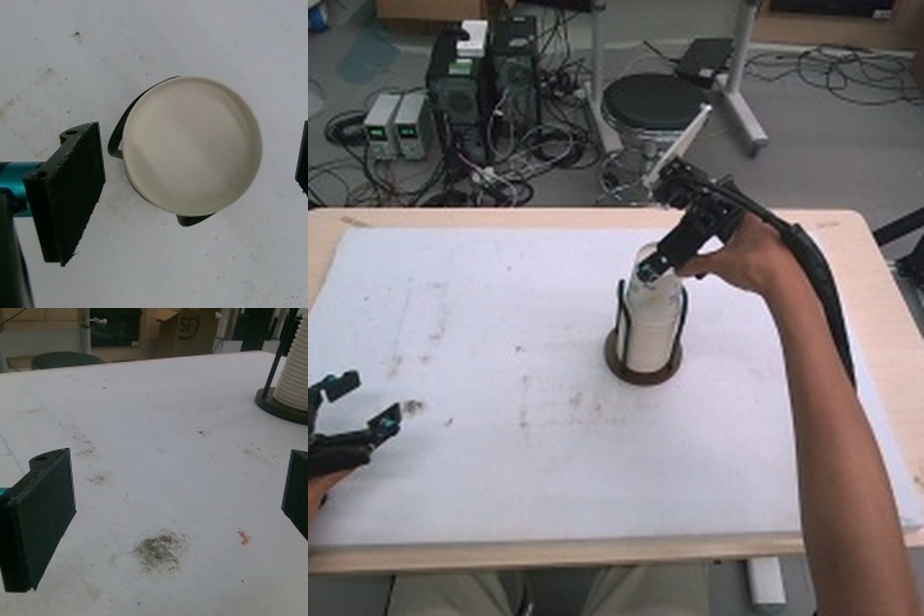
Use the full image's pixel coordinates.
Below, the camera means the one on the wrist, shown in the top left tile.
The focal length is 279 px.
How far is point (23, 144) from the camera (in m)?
0.29
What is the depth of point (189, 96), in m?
0.12
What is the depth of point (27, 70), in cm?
29.5
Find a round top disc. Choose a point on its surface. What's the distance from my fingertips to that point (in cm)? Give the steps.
Where the fingertips would meet: pixel (200, 175), depth ~ 11.2 cm
Round top disc: pixel (193, 145), depth ~ 11.8 cm
Forward = object depth - fingertip depth = 11.8 - 11.2 = 0.6 cm
Right of the fingertips ~ -0.2 cm
Down from the fingertips ~ -1.2 cm
Straight-line distance = sqrt(forward**2 + right**2 + down**2) = sqrt(0.6**2 + (-0.2)**2 + (-1.2)**2) = 1.4 cm
